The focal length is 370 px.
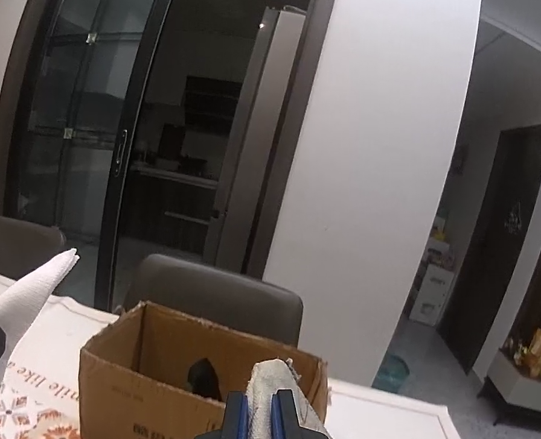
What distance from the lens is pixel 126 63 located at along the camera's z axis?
61.09 inches

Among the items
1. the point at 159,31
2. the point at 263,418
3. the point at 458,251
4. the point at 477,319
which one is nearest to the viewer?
the point at 263,418

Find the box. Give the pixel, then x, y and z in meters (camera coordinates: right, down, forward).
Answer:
(132, 407), at (-0.126, 0.165, 0.286)

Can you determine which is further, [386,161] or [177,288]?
[386,161]

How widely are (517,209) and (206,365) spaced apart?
301.8 centimetres

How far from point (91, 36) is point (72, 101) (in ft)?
1.135

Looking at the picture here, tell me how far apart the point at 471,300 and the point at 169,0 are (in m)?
3.120

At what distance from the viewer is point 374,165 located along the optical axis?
4.531ft

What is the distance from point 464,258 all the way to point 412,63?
8.410 feet

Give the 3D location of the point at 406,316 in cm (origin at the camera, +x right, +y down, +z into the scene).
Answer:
(136.8, 92.7, 346.5)

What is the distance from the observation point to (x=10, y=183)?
168.6cm

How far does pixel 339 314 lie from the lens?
1.464 metres

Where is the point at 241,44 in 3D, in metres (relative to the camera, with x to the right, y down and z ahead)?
(-0.271, -1.783, 3.446)

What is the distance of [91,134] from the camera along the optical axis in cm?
161.9

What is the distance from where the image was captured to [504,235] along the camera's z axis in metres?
2.684

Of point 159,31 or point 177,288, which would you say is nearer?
point 177,288

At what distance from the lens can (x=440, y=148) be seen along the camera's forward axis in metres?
1.339

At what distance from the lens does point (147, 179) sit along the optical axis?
3.530 m
